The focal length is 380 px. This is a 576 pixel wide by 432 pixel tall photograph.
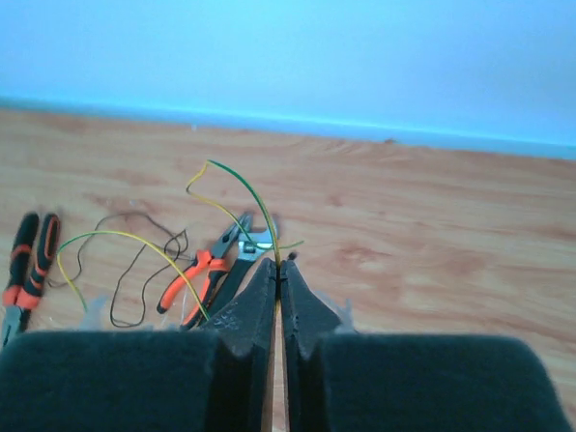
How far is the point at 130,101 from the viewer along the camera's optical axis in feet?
1.866

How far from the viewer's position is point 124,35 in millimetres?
430

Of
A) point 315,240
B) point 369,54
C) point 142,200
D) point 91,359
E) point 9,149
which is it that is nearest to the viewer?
point 91,359

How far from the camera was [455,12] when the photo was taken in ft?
1.022

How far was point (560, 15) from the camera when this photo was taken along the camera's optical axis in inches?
11.67

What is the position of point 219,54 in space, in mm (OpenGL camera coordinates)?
(-77, 184, -426)

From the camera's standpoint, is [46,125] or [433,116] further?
[46,125]

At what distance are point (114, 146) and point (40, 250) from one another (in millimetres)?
183

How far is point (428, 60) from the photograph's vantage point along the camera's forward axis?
0.367 meters

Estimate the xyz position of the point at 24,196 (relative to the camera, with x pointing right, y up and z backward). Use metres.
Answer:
(-0.409, 0.030, -0.571)

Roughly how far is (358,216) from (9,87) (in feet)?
2.037

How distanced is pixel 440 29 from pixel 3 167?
66.2 centimetres

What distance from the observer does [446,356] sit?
0.108 feet

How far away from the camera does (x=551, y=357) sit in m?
0.368

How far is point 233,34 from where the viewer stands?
0.392 m

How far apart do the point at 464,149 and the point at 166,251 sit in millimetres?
396

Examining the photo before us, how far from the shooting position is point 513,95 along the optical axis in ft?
1.261

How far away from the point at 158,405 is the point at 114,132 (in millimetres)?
622

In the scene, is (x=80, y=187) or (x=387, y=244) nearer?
(x=387, y=244)

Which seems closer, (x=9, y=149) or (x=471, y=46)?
(x=471, y=46)

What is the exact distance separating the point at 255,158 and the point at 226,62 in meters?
0.128

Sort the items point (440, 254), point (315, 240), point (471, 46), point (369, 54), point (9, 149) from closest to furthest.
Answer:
point (471, 46)
point (369, 54)
point (440, 254)
point (315, 240)
point (9, 149)

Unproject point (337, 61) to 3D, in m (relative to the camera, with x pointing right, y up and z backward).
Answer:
(0.052, 0.162, -0.394)
